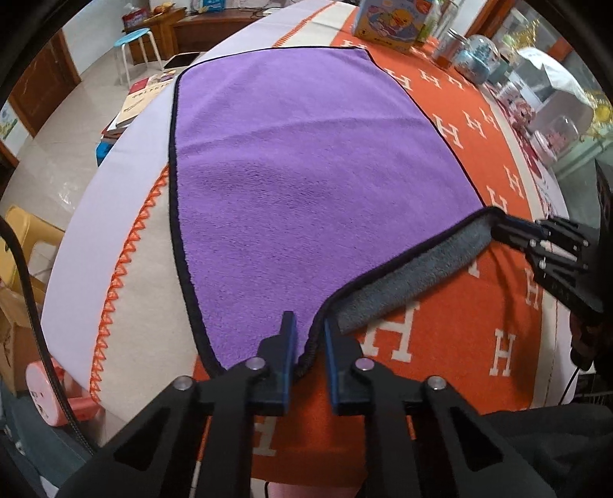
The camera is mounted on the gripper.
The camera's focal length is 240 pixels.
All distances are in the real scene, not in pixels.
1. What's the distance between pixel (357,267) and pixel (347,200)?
Approximately 0.051 meters.
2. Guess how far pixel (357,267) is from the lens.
It's about 0.155 meters away.
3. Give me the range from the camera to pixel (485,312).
Its depth is about 0.167 meters.
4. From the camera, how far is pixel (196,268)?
It's 0.136 meters away.
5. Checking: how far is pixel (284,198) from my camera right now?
I'd estimate 0.160 meters.
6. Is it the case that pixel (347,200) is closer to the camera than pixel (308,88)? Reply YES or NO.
YES.
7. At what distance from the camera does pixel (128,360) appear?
It's roughly 0.114 meters from the lens.
